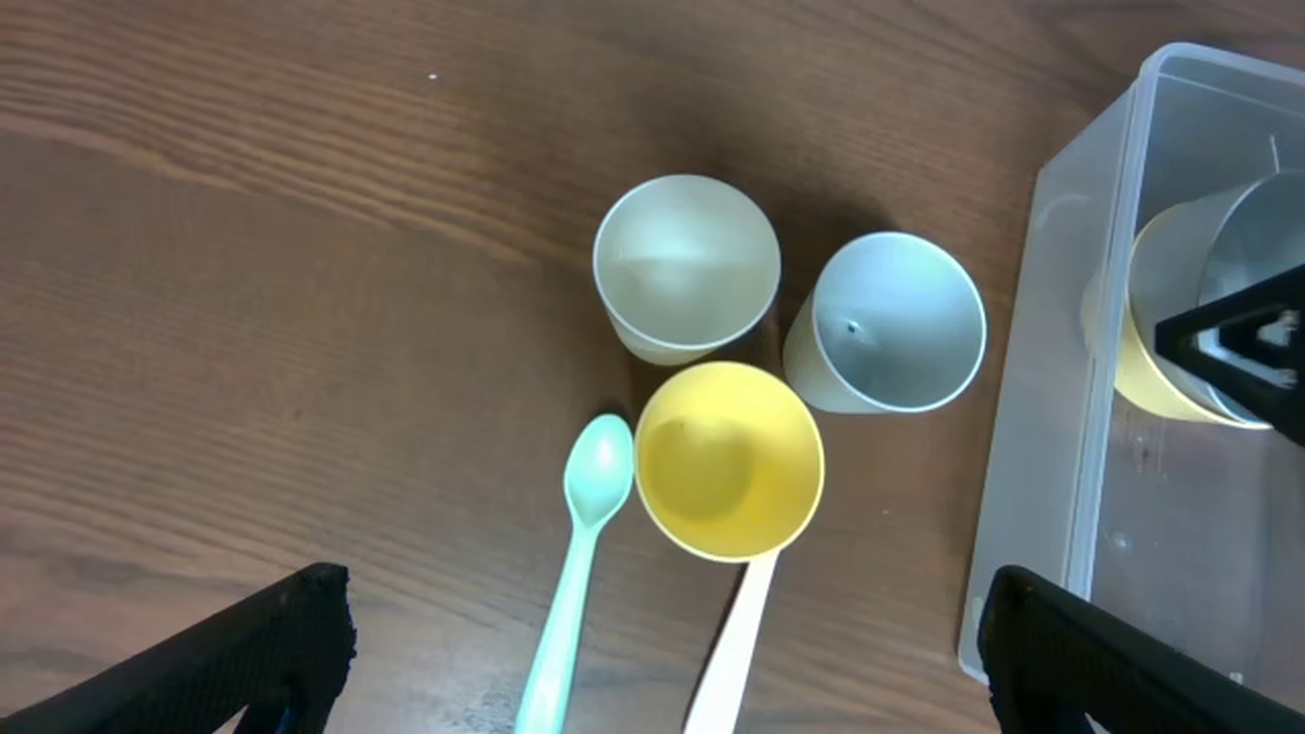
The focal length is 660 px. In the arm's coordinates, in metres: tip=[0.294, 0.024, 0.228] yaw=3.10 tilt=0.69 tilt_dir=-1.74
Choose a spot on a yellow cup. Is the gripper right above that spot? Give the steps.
Yellow cup: pixel (726, 435)
Where the gripper would land: (600, 546)
Offset right in the image: about 0.062 m
Offset up in the image: about 0.055 m
Image right, in the arm's axes = (cos(yaw), sin(yaw)) = (cos(3.10), sin(3.10)) = (-0.999, 0.042)
Image up, in the arm's axes = (-sin(yaw), cos(yaw)) = (-0.042, -0.999)
Move = offset right * image right + offset up * image up = 0.062 * (-0.999, 0.042) + 0.055 * (-0.042, -0.999) = (-0.064, -0.052) m
Goal = tip + move = (0.294, 0.024) + (-0.064, -0.052) = (0.230, -0.028) m
Distance to move = sqrt((-0.064)^2 + (-0.052)^2) = 0.082 m
Lined up (within 0.02 m)? 0.082 >= 0.02, so no
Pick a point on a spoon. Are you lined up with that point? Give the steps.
Spoon: pixel (600, 465)
Where the gripper would land: (600, 546)
Offset right in the image: about -0.002 m
Offset up in the image: about 0.038 m
Image right, in the arm's axes = (cos(yaw), sin(yaw)) = (cos(3.10), sin(3.10)) = (-0.999, 0.042)
Image up, in the arm's axes = (-sin(yaw), cos(yaw)) = (-0.042, -0.999)
Move = offset right * image right + offset up * image up = -0.002 * (-0.999, 0.042) + 0.038 * (-0.042, -0.999) = (0.000, -0.038) m
Goal = tip + move = (0.294, 0.024) + (0.000, -0.038) = (0.294, -0.014) m
Distance to move = sqrt(0.000^2 + (-0.038)^2) = 0.038 m
Lined up (within 0.02 m)? 0.038 >= 0.02, so no
